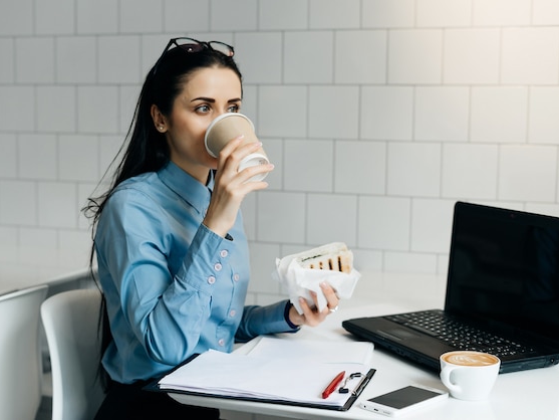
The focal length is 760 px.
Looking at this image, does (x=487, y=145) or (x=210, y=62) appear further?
(x=487, y=145)

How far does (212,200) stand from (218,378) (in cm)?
31

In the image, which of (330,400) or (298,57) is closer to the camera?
(330,400)

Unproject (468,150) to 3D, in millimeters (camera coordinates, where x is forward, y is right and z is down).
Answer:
(2252, 556, -176)

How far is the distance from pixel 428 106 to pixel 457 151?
16 cm

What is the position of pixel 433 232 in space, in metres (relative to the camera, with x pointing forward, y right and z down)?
(2.31, 0.46, 0.07)

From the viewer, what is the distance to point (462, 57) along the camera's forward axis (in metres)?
2.23

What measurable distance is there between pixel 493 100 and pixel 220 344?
3.86ft

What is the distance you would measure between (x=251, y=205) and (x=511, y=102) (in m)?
0.85

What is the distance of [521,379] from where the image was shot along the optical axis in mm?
1263

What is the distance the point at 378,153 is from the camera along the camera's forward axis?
2.33 m

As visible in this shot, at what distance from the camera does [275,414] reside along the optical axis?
1.13 m

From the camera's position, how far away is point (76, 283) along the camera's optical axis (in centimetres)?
244

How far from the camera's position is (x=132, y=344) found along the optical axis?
142cm

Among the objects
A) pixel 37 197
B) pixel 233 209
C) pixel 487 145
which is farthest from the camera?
pixel 37 197

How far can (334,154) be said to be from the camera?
2.37 m

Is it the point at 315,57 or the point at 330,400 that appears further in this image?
the point at 315,57

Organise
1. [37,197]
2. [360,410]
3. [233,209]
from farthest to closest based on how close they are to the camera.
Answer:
[37,197]
[233,209]
[360,410]

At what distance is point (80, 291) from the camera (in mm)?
1638

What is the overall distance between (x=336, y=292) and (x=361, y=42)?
1.14 metres

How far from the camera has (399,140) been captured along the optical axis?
90.7 inches

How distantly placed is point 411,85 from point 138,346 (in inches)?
49.3

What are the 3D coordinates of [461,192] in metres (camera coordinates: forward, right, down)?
(2.27, 0.54, -0.05)
